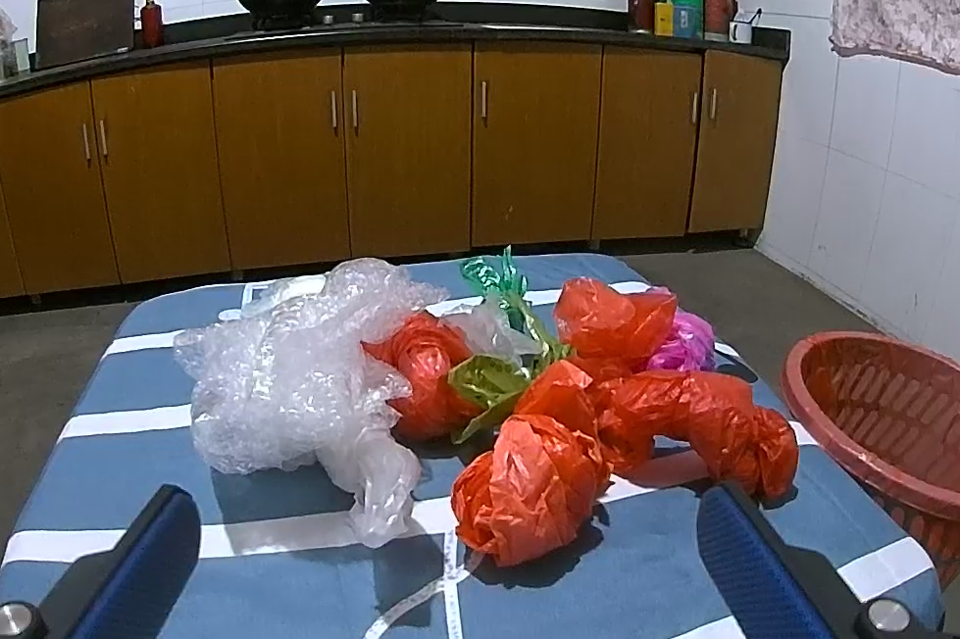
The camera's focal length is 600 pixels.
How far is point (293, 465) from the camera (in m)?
0.293
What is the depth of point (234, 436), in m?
0.278
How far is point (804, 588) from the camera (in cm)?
7.4
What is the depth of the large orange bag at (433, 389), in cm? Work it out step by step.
Real span ≈ 7.6 cm
Opposite edges: (405, 322), (451, 432)
Span in pixels = √((451 - 405)² + (432 - 322)²) = 119 px
Depth = focal length · real span / span in pixels = 600 · 7.6 / 119 = 38.3 cm
